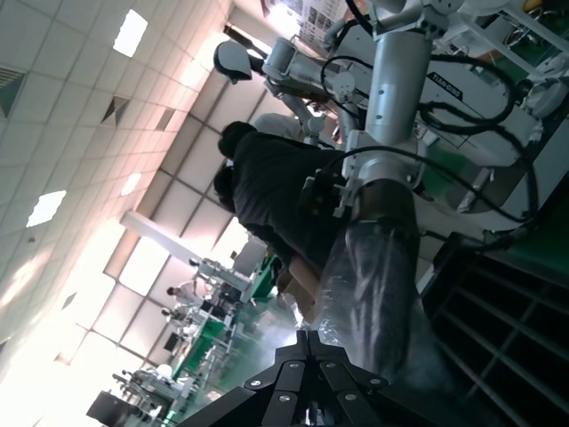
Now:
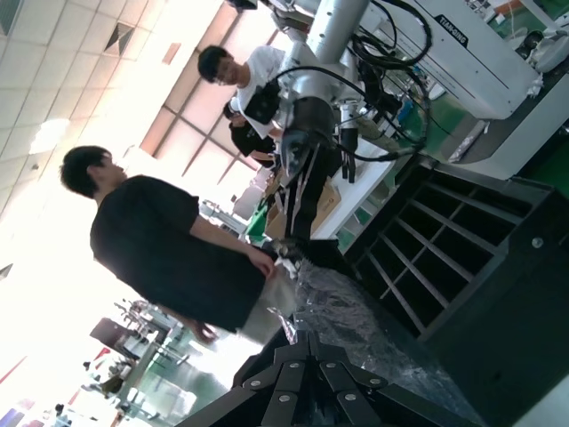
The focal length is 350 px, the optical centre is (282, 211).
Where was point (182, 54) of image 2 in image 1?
[176, 120]
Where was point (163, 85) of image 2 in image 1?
[158, 150]
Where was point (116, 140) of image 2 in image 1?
[113, 205]
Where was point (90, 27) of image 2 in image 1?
[87, 102]
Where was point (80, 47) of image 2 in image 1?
[77, 121]
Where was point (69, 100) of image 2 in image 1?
[67, 172]
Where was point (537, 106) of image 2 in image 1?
[541, 151]
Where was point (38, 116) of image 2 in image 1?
[36, 189]
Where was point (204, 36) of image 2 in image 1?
[196, 101]
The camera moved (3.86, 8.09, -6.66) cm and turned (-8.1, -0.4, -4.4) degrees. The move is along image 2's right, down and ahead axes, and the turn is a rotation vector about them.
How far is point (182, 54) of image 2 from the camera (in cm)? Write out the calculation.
Match in image 1: (176, 120)
Lens distortion: small
Without the rotation = (176, 120) rotated by (8.1, 0.4, 4.4) degrees = (183, 57)
Shift in y = 57 − 54 = 3 px, too small to triangulate
Depth ≈ 667.0 cm
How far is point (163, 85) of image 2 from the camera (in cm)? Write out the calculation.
Match in image 1: (158, 150)
Lens distortion: small
Without the rotation = (158, 150) rotated by (8.1, 0.4, 4.4) degrees = (163, 88)
Shift in y = 88 − 85 = 3 px, too small to triangulate
Depth ≈ 677.7 cm
